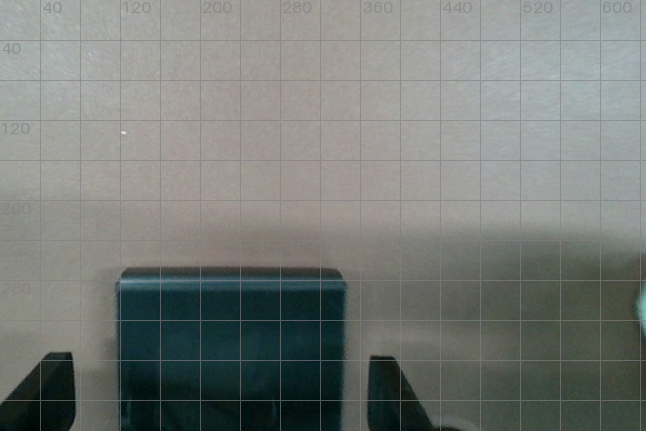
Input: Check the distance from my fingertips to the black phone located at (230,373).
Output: 0.005 meters
